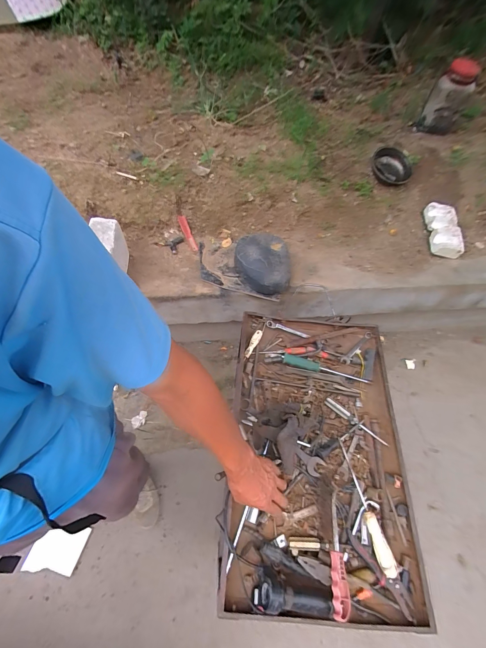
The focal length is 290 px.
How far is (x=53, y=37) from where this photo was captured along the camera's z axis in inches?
75.39

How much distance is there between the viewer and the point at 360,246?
55.87 inches

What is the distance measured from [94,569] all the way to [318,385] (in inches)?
42.56

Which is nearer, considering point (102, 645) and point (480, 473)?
point (102, 645)

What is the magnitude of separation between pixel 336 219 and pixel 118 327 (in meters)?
1.486

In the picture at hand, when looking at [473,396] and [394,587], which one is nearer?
[394,587]

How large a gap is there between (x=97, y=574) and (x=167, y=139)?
6.700 feet

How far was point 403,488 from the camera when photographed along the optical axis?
649 mm

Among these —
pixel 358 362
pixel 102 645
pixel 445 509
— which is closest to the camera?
pixel 358 362

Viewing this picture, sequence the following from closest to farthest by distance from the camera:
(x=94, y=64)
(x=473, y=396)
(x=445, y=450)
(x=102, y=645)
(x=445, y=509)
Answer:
1. (x=102, y=645)
2. (x=445, y=509)
3. (x=445, y=450)
4. (x=473, y=396)
5. (x=94, y=64)

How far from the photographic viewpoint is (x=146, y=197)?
4.310 feet

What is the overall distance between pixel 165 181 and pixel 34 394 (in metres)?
1.372

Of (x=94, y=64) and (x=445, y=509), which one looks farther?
(x=94, y=64)

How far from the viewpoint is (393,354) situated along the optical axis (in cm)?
165.7

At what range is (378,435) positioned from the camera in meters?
0.714

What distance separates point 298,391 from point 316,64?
236.3cm

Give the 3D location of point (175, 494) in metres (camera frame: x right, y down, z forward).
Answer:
(-0.281, 0.709, 1.202)

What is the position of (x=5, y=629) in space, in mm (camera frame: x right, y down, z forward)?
(-790, 1016, 961)

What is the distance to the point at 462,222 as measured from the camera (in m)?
1.523

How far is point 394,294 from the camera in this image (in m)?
1.309

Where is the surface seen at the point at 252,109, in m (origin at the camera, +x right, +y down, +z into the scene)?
(0.066, -1.417, 1.907)

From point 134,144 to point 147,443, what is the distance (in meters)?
1.519

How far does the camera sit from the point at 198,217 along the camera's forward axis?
4.614ft
